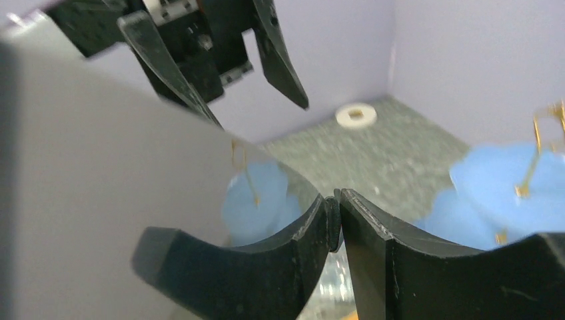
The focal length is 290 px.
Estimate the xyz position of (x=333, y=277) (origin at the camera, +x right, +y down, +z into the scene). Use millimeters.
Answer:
(77, 200, 487)

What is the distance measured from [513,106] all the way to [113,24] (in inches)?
27.41

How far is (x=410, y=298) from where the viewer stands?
66mm

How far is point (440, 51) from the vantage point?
2.325 feet

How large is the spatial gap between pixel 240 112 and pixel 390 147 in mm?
419

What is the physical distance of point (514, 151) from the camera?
1.270ft

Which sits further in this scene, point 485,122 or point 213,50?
point 485,122

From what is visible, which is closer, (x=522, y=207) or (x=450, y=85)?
(x=522, y=207)

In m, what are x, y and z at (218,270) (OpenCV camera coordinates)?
(-0.012, 0.019, 0.050)

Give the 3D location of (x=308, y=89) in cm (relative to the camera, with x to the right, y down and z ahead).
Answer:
(6.0, -20.6, 85.6)

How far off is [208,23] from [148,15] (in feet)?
0.168

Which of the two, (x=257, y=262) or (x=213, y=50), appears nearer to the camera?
(x=257, y=262)

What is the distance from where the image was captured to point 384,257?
8.0 cm

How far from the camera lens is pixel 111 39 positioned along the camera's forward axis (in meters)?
0.307

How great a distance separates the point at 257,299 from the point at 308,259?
3.7 centimetres

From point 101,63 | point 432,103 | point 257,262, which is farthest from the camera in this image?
point 432,103

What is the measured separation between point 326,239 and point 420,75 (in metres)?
0.813

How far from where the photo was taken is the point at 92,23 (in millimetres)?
296

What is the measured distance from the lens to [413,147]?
29.39 inches

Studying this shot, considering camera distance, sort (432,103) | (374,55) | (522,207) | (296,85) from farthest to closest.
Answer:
(374,55), (432,103), (522,207), (296,85)

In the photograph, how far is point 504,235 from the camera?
1.348ft

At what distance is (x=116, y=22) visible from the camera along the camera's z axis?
29.7cm

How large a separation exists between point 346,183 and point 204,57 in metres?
0.507
